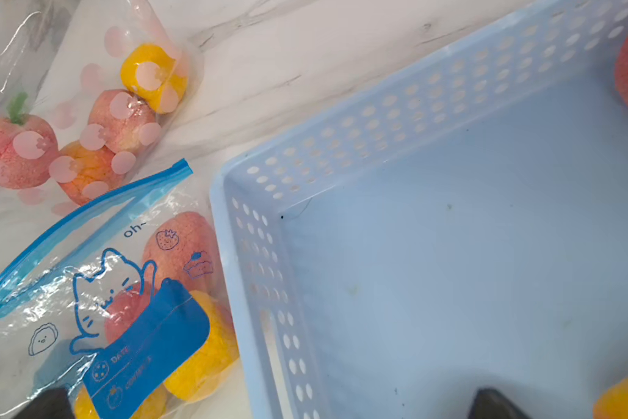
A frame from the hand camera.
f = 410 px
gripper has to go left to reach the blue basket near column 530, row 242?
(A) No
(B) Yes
A
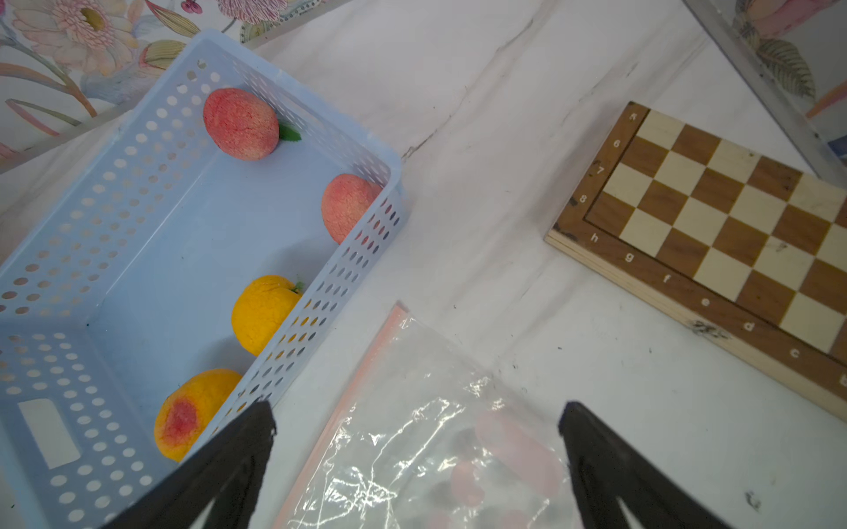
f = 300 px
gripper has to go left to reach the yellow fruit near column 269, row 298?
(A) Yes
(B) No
A
